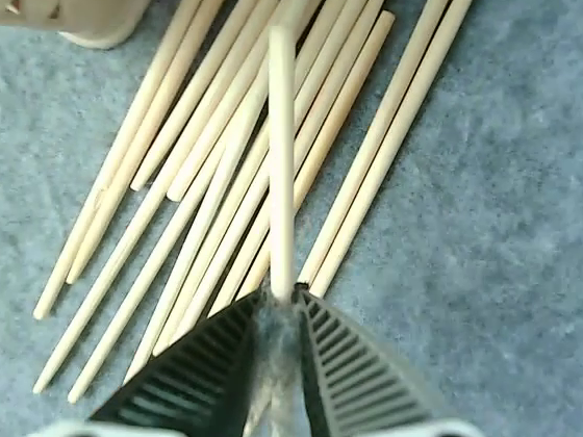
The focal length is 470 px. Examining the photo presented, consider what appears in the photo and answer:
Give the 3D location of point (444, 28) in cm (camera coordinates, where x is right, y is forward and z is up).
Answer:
(4.5, 13.9, 5.6)

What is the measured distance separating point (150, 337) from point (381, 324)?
0.305 feet

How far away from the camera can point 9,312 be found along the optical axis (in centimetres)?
20.9

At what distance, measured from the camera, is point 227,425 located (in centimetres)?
9.4

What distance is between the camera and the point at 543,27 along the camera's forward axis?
0.450ft

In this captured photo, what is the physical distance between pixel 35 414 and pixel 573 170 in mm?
248

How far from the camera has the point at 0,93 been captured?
179mm

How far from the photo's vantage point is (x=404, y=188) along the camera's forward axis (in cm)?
15.8

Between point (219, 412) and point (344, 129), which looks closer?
point (219, 412)

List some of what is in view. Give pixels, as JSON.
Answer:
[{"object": "held chopstick", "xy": [283, 153]}]

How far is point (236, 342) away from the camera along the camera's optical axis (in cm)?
10.9

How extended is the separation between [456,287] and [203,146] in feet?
0.33

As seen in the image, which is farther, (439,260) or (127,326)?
(127,326)

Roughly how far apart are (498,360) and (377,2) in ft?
0.42

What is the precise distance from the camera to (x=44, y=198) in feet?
0.62

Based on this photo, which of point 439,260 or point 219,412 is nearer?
point 219,412

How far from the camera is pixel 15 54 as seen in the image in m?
0.17

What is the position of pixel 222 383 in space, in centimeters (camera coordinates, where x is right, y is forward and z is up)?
(-1.4, 9.5, -3.4)
